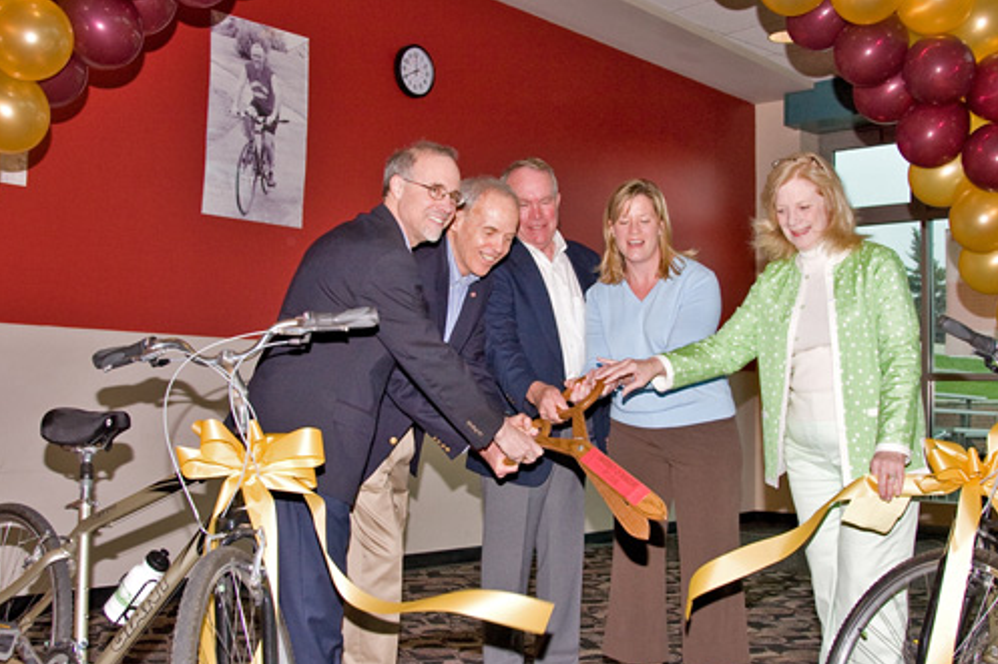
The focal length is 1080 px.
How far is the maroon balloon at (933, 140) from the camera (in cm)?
399.8
